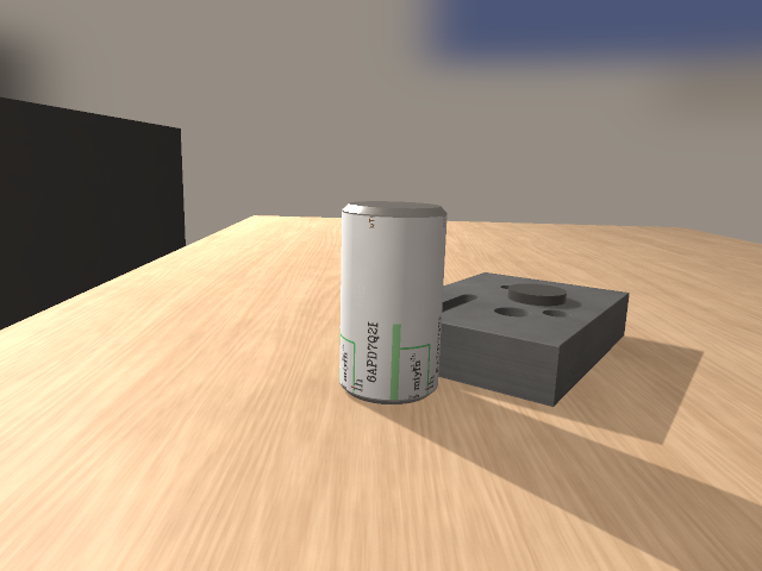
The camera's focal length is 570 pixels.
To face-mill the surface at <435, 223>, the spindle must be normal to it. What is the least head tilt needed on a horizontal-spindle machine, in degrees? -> 0°
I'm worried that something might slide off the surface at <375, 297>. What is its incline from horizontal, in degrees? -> 90°
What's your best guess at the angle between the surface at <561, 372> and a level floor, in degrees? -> 90°
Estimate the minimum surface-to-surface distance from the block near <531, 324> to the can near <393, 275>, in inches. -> 0.2 inches
